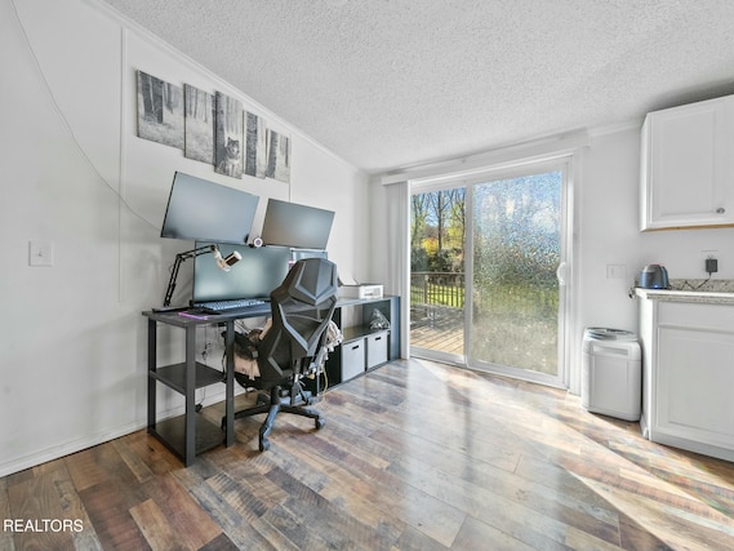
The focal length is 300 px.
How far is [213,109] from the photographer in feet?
7.77

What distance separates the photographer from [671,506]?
1331 mm

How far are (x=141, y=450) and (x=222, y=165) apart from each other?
2000mm

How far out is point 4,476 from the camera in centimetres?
158

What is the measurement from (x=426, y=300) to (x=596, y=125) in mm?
2350

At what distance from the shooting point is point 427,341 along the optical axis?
3.73 meters

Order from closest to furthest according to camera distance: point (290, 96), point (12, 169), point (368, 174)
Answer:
point (12, 169)
point (290, 96)
point (368, 174)

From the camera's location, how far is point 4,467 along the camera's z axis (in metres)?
1.59

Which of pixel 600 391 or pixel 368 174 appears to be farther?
pixel 368 174

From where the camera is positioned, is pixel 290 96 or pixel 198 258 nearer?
pixel 198 258

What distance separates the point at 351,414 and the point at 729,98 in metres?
3.27

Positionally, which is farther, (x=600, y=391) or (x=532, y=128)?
(x=532, y=128)

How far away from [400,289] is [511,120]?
2.08 m

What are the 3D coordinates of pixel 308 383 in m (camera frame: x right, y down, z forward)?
(-0.51, 0.98, 2.74)

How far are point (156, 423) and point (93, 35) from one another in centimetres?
243

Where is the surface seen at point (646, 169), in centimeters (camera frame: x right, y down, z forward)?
(205, -77, 210)

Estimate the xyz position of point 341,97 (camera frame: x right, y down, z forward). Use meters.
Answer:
(-0.19, -1.42, 2.40)

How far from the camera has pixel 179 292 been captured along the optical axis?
88.5 inches

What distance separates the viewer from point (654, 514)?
1.29m

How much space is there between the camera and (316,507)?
1377 mm

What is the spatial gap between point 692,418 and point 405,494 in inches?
70.9

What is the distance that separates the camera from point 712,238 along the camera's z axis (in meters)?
2.09

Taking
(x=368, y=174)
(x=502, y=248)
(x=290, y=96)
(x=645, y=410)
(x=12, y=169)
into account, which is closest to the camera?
(x=12, y=169)
